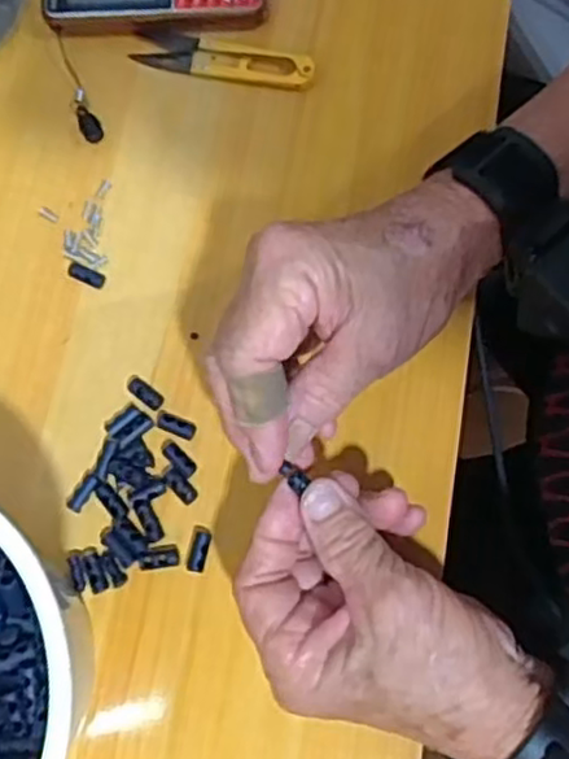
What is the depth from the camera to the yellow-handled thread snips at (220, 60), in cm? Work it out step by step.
Opposite edges: (138, 37), (314, 71)
True size across the view ≈ 10.2 cm
Size in the image = sqrt((314 - 138)^2 + (71 - 37)^2) = 179 px
Focal length ≈ 810 px
Distance = focal length * true size / size in the image = 810 * 10.2 / 179 = 46.2 cm
